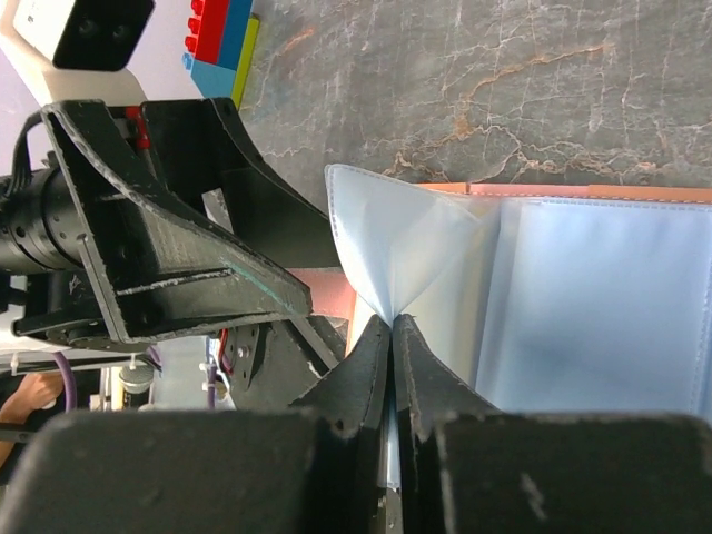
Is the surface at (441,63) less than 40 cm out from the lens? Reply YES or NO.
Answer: YES.
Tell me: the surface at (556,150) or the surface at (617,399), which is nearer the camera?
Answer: The surface at (617,399).
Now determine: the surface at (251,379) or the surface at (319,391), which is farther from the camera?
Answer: The surface at (251,379).
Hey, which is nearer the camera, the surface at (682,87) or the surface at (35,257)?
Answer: The surface at (682,87).
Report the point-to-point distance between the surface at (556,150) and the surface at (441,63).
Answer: Around 8.3 cm.
